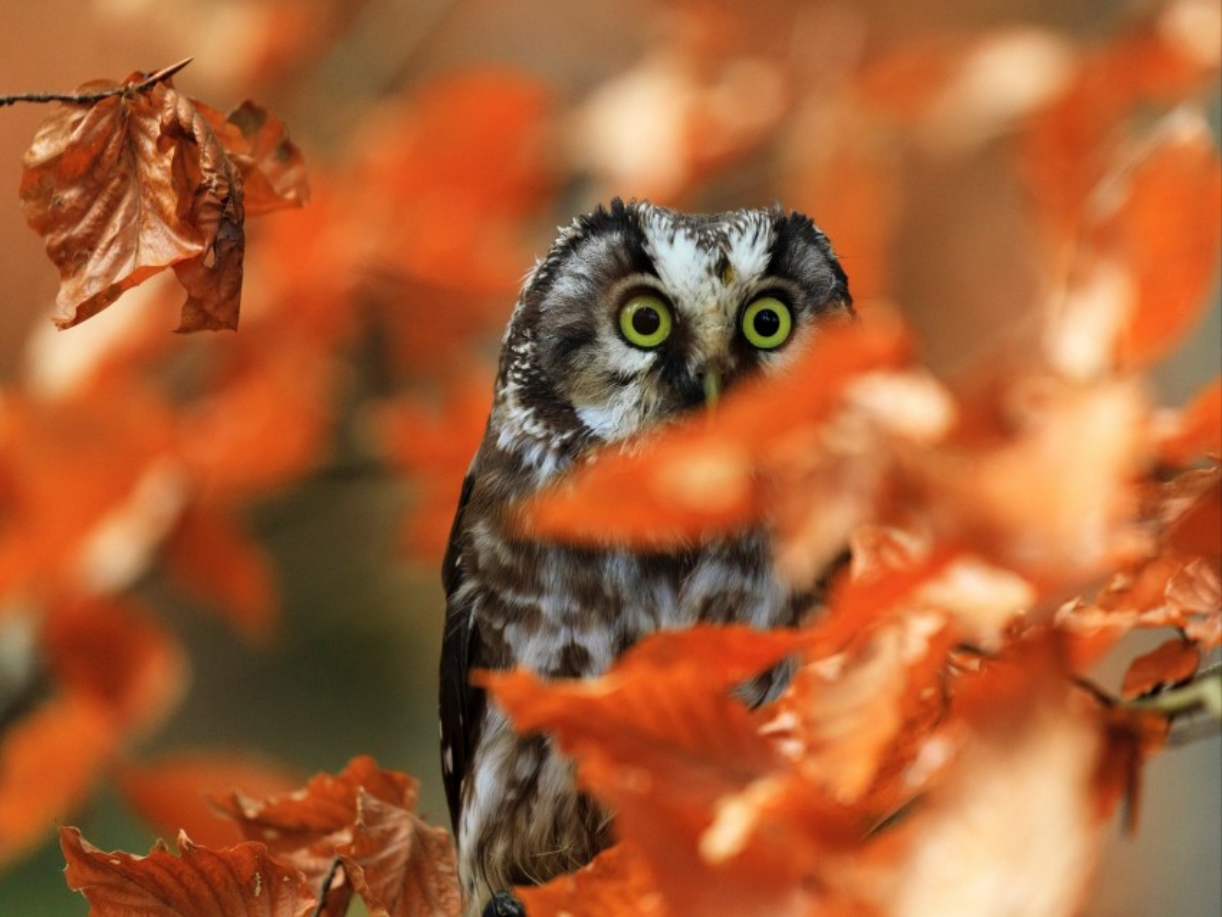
How far is the orange leaf located at x=712, y=453 from me, looking through this camera? A rough figure will do. Answer: approximately 17 in
real length of the orange leaf located at x=712, y=453? A rough figure will do. Answer: approximately 3 in
